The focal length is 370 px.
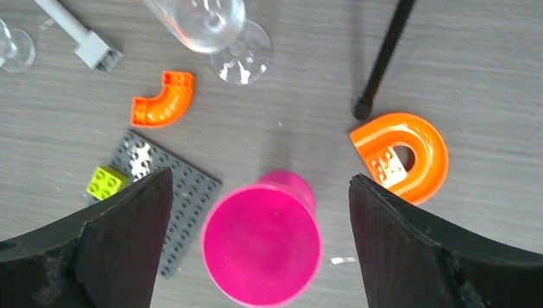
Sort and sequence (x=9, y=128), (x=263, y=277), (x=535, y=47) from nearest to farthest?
(x=263, y=277)
(x=535, y=47)
(x=9, y=128)

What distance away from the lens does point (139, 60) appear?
0.433m

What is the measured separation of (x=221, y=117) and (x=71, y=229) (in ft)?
1.130

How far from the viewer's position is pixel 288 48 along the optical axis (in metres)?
0.414

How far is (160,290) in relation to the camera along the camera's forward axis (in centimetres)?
44.2

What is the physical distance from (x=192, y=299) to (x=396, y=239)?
39.3 cm

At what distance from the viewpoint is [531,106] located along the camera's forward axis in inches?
15.39

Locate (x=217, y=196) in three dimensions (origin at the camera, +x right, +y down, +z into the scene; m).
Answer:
(-0.062, 0.048, 0.430)

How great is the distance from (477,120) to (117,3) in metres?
0.431

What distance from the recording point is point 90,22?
43.8 centimetres

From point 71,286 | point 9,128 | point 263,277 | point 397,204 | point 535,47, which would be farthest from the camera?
point 9,128

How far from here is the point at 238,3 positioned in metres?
0.266

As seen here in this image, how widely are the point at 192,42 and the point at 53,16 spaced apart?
0.856 feet

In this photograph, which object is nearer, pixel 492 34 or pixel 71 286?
pixel 71 286

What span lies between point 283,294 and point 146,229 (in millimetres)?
168

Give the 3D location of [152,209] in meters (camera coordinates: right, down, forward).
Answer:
(-0.040, 0.018, 0.124)

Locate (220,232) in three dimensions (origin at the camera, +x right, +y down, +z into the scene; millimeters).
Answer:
(-37, 57, 274)

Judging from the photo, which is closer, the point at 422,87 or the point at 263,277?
the point at 263,277

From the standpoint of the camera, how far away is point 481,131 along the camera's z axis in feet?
1.302

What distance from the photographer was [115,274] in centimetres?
9.5

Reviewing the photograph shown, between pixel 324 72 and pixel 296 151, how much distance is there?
9.2 centimetres

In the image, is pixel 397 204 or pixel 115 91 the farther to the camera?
pixel 115 91

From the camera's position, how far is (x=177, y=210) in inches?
16.74
